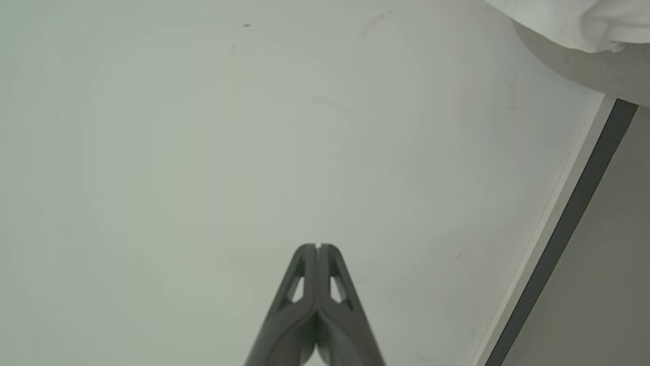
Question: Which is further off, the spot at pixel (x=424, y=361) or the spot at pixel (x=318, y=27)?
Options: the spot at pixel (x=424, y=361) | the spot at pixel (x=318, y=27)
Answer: the spot at pixel (x=424, y=361)

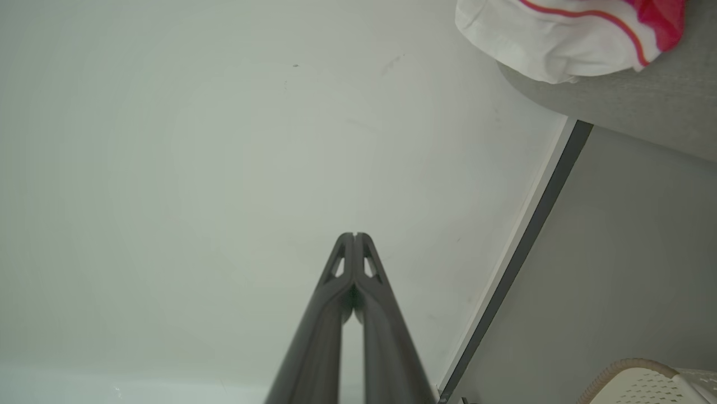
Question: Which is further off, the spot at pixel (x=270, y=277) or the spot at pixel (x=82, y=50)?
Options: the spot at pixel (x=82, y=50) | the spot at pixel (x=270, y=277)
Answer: the spot at pixel (x=270, y=277)

